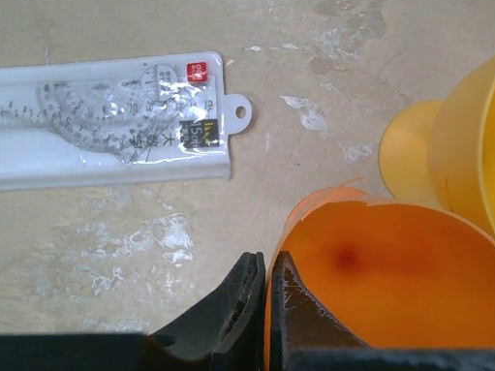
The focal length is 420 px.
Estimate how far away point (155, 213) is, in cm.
28.4
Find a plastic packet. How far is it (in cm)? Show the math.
Position in the image: (120, 121)
Edge pixels: (106, 61), (115, 182)
Span in the image = sqrt((115 - 106)^2 + (182 - 61)^2) = 121 px
Actual span: about 8.1 cm
Depth = focal length * actual span / span in the image = 420 * 8.1 / 121 = 28.1 cm
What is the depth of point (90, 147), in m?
0.279
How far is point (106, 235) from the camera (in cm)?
28.6
